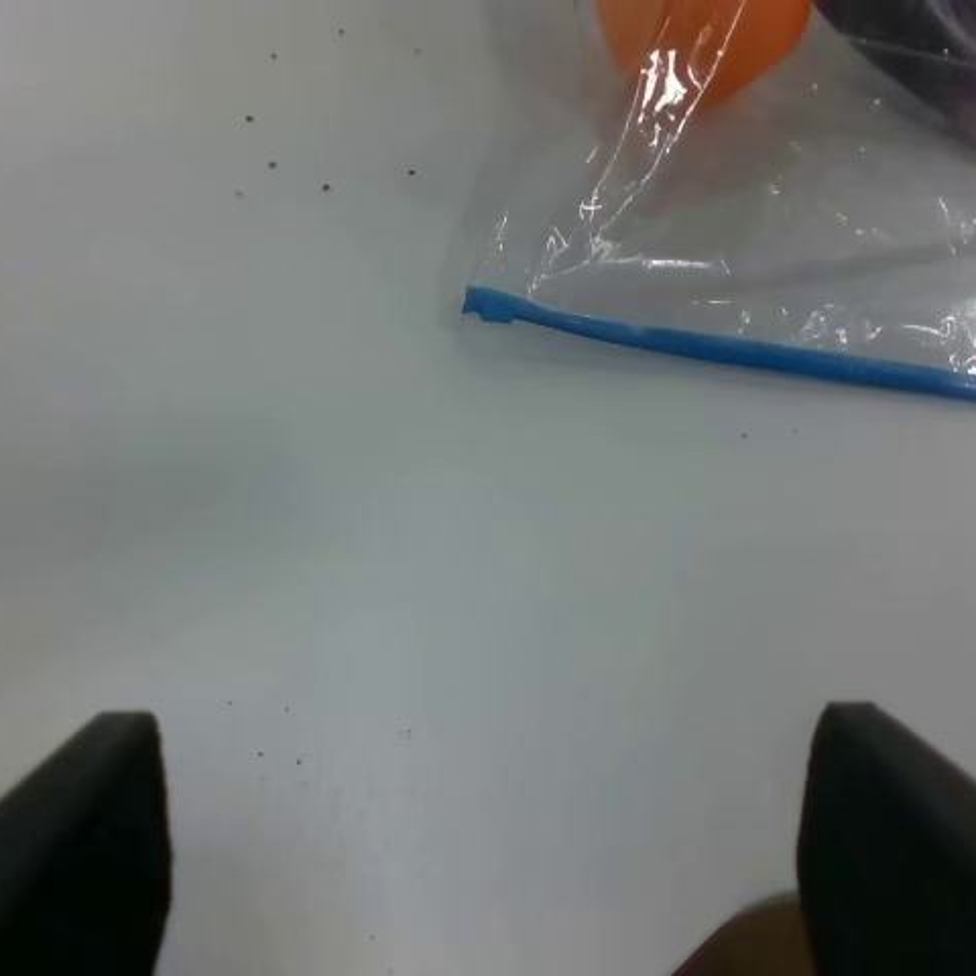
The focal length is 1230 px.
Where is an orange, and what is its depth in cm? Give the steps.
Position in the image: (720, 41)
Edge pixels: (611, 53), (787, 53)
Size in the image = 787 - 611 = 176 px
Physical size ≈ 6.2 cm
Depth = focal length × physical size / size in the image = 1230 × 6.2 / 176 = 43.3 cm
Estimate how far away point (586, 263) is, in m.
0.433
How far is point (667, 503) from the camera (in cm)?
40.9
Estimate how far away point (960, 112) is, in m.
0.444
